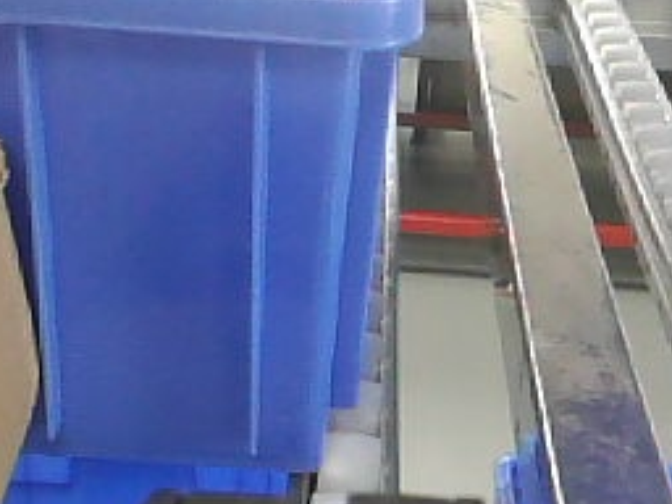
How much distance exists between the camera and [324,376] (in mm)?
403

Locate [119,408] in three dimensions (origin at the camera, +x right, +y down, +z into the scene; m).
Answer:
(-0.069, 0.050, 0.410)

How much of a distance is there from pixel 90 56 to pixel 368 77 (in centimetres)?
7.5

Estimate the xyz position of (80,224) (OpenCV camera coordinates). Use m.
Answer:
(-0.074, -0.008, 0.373)

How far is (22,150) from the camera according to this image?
0.361 m

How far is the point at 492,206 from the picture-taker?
2.058ft

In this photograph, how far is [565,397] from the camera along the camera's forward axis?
1.471 feet

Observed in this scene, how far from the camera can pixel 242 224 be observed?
371mm

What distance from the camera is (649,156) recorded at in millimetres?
753

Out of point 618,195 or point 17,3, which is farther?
point 618,195

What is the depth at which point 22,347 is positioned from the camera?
379mm

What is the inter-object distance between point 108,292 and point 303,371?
64 mm

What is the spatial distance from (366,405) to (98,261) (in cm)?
12.6

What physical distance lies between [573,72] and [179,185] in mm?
597

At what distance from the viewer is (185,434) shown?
415 millimetres

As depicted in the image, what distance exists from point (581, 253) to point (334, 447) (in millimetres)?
176

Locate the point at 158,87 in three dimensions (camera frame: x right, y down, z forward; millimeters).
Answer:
(-48, -44, 349)

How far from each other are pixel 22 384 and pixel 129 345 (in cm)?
3.5

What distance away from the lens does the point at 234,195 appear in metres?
0.367
